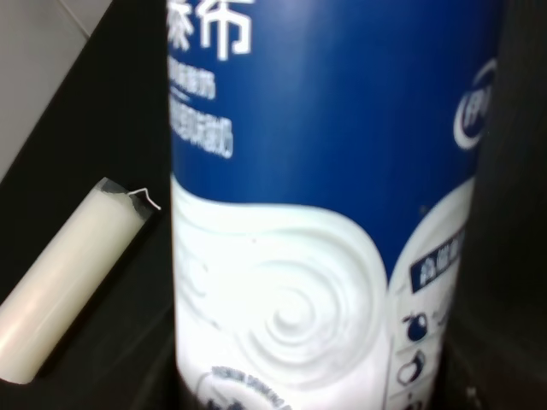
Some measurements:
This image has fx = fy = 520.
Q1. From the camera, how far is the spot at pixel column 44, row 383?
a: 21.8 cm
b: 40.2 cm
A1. b

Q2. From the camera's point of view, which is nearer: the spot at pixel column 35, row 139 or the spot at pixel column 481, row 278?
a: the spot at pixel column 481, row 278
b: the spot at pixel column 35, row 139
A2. a

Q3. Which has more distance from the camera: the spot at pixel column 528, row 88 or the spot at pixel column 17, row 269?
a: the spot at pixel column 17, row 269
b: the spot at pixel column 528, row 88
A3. a

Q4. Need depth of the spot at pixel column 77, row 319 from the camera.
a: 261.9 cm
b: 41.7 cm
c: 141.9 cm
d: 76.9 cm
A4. b

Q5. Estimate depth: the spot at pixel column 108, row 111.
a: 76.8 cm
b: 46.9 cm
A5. b

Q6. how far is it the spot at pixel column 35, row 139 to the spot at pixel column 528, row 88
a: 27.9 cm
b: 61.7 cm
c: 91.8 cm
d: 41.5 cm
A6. d

